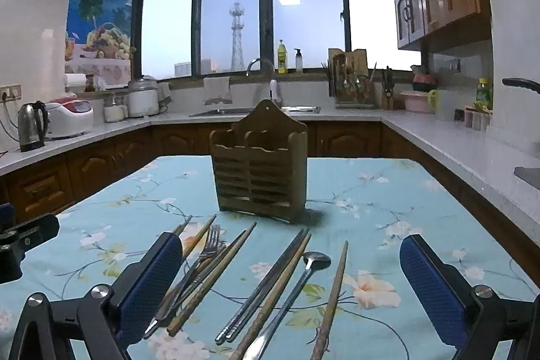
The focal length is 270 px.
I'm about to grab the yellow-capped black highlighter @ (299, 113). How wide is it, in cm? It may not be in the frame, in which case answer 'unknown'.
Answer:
unknown
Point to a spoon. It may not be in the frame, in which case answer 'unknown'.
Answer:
(286, 307)
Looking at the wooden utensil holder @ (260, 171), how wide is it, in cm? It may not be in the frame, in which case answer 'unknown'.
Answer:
Maybe 15.7 cm.
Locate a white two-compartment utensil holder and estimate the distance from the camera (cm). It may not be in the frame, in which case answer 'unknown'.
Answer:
unknown
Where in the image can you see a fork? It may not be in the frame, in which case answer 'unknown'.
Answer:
(190, 277)
